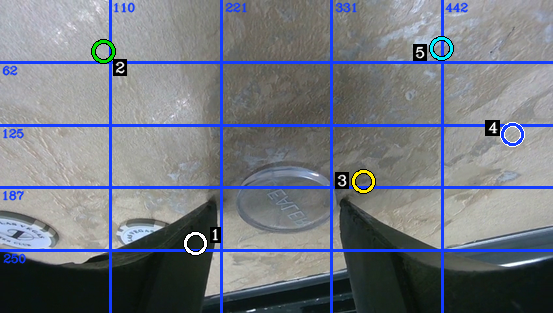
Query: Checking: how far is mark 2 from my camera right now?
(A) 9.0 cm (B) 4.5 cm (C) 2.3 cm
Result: (A) 9.0 cm
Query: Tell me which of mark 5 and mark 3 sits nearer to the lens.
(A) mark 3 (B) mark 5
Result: (B) mark 5
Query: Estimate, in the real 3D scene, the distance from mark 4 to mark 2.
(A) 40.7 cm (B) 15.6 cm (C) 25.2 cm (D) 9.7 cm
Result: (B) 15.6 cm
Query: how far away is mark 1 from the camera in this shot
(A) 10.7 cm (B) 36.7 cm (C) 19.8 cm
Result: (A) 10.7 cm
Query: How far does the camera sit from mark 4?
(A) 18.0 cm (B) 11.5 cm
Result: (B) 11.5 cm
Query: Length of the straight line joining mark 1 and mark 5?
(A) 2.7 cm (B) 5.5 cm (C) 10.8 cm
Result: (C) 10.8 cm
